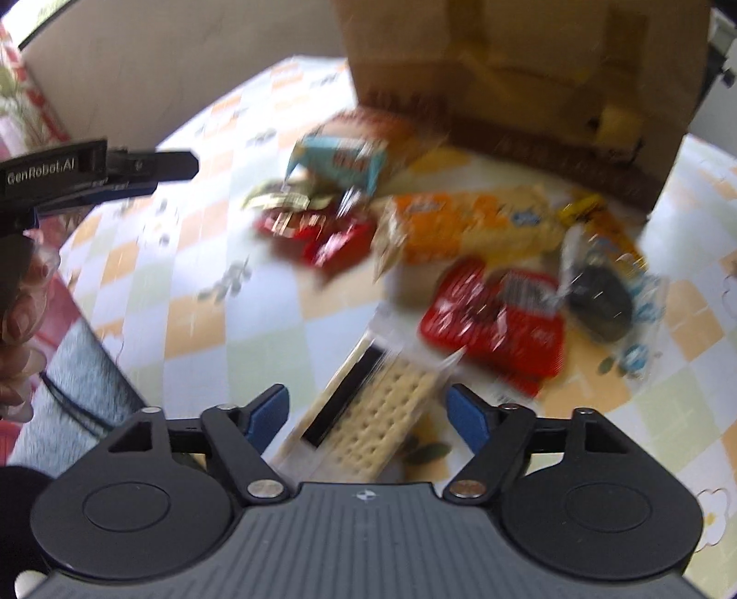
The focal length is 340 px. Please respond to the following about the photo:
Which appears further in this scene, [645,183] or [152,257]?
[152,257]

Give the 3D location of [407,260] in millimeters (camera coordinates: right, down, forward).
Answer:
(24, -30, 212)

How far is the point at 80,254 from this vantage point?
0.337 m

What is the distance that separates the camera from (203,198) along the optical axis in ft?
1.085

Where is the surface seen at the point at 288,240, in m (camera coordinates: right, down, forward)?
(-0.065, -0.055, 0.269)

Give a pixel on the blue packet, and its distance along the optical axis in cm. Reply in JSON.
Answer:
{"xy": [341, 159], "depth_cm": 25.1}

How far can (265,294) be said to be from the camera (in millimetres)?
242

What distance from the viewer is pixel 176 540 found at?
0.039m

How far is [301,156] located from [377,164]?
70 mm

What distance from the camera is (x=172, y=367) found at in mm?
221

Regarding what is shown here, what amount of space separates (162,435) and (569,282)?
21.0cm

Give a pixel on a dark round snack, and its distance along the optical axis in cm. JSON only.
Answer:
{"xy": [599, 300], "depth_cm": 17.3}

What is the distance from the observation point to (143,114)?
87.7cm

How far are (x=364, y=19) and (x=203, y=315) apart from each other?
275 mm

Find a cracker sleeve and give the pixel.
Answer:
(369,415)

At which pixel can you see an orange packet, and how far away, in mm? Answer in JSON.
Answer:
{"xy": [461, 221], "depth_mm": 210}

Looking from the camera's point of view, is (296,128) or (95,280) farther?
(296,128)

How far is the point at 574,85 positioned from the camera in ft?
0.564

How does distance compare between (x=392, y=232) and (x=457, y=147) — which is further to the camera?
(x=457, y=147)

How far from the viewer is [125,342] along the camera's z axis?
0.794 ft

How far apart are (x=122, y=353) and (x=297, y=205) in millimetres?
197
